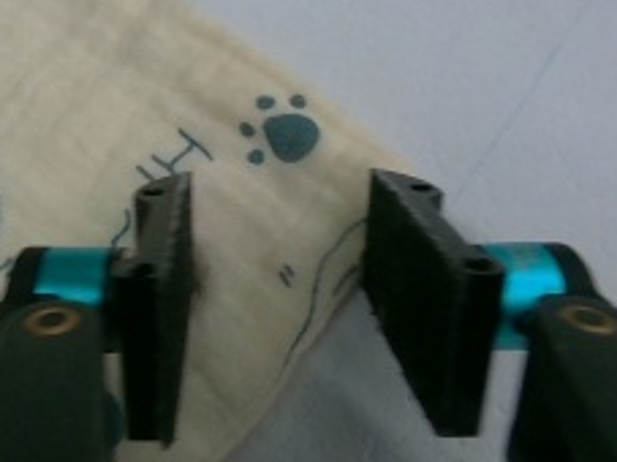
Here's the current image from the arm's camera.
1. how far away is the point at (194, 370) from the point at (194, 85)
(in inches) Round it.
2 in
2. distance the point at (139, 39) and the point at (139, 389)
(in inches) Round it.
3 in
3. What's the range from the camera to the point at (139, 389)? (in inches) Round it.
3 in
4. what depth is the point at (186, 9) at
(in inches) Round it.
5 in
5. For this image, determine the depth of the point at (357, 47). (in inches) Round it.
5 in
